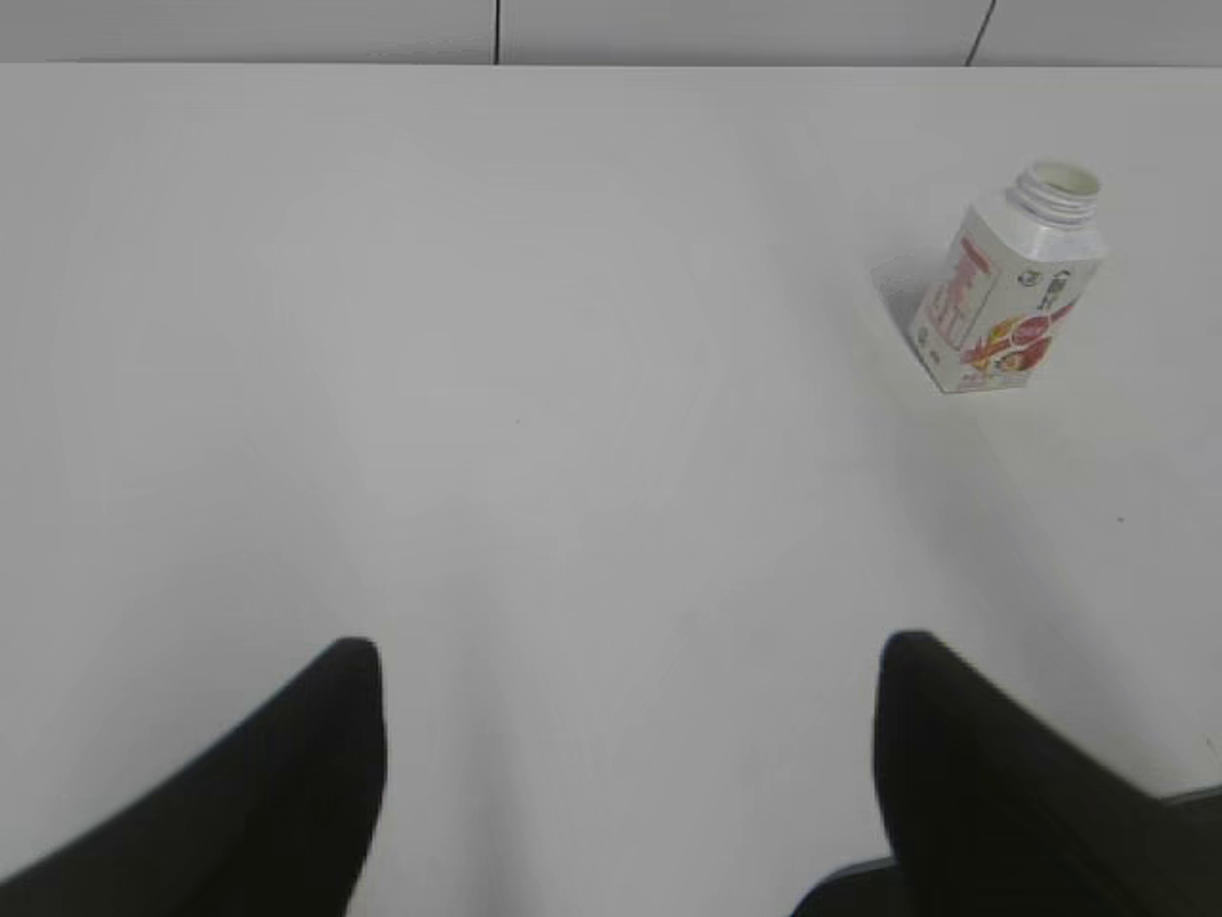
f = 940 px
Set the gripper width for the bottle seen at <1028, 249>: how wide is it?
6.2 centimetres.
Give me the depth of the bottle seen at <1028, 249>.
41.9 centimetres.
